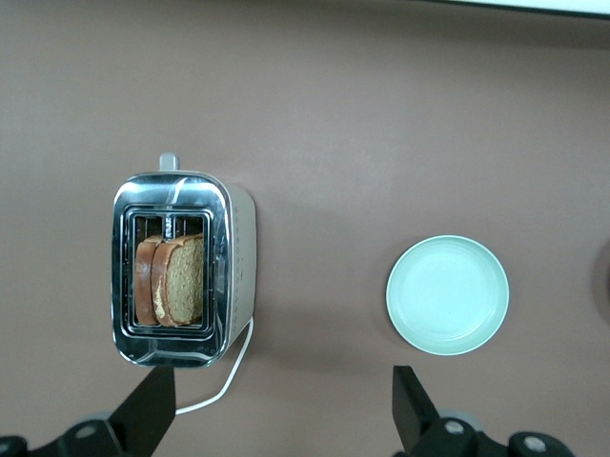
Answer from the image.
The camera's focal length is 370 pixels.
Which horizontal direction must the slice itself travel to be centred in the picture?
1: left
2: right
2
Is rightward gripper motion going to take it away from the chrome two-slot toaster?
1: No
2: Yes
2
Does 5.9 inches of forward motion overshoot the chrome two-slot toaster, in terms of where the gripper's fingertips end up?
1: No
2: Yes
1
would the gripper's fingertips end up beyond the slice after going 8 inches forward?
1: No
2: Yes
1
